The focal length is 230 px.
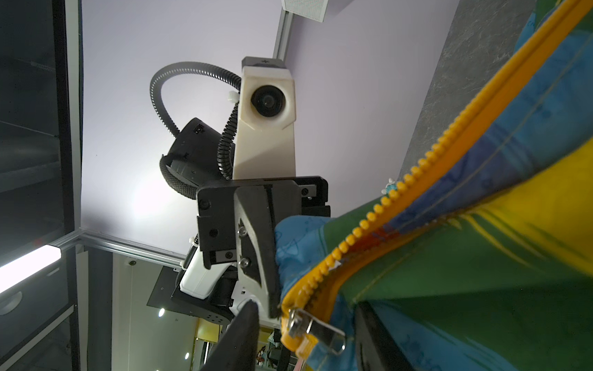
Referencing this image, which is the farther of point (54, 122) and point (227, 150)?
point (54, 122)

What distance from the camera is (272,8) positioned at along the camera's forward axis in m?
0.575

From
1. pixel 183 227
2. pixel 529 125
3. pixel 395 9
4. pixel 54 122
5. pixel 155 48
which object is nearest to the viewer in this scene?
pixel 529 125

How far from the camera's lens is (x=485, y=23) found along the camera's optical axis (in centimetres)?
38.6

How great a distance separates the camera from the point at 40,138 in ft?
6.387

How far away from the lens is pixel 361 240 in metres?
0.083

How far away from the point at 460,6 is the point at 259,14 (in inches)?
18.11

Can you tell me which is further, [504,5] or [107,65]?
[107,65]

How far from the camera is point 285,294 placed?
100 millimetres

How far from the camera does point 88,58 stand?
652 millimetres

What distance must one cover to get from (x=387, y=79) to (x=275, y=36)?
12.04 inches

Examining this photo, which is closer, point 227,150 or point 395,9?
point 227,150

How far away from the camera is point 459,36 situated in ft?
1.503

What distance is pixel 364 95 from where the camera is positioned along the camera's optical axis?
1.994 ft

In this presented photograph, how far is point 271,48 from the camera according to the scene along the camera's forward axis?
0.600 m

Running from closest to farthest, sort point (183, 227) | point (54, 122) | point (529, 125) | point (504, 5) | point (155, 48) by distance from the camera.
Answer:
point (529, 125) → point (504, 5) → point (155, 48) → point (183, 227) → point (54, 122)

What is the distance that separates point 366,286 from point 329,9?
659 mm

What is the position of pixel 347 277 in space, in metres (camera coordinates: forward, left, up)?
(0.088, -0.020, -0.032)

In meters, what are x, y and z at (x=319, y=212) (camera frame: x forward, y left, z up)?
(0.187, -0.019, -0.020)

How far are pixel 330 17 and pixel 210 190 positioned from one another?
1.932 ft

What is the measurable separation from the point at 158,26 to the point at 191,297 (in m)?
0.628

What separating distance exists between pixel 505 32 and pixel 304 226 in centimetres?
44.2

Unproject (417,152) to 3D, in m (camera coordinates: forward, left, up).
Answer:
(0.527, -0.281, 0.073)
